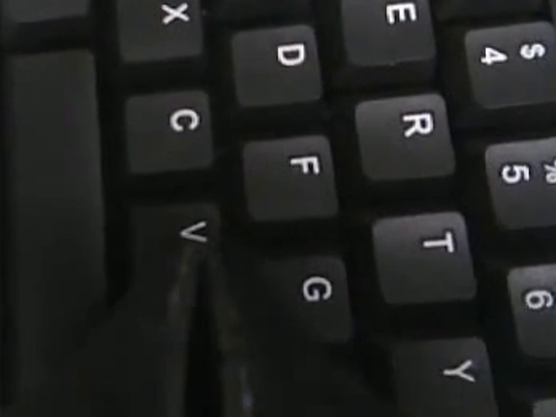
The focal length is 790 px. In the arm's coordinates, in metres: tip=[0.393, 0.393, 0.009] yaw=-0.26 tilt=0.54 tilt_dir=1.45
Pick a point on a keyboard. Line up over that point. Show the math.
Keyboard: pixel (349, 26)
Where the gripper would land: (202, 336)
Gap right in the picture ≈ 0.024 m
Gap up in the picture ≈ 0.051 m
Picture right, in the arm's axes = (cos(yaw), sin(yaw)) = (cos(-0.26), sin(-0.26)) = (0.966, -0.257)
Picture up, in the arm's axes = (-sin(yaw), cos(yaw)) = (0.257, 0.966)
Move = gap right * picture right + gap up * picture up = 0.024 * (0.966, -0.257) + 0.051 * (0.257, 0.966) = (0.036, 0.043) m
New position = tip + move = (0.393, 0.393) + (0.036, 0.043) = (0.429, 0.436) m
Distance to move = sqrt(0.036^2 + 0.043^2) = 0.056 m
Already lined up (within 0.02 m)? 0.056 >= 0.02, so no
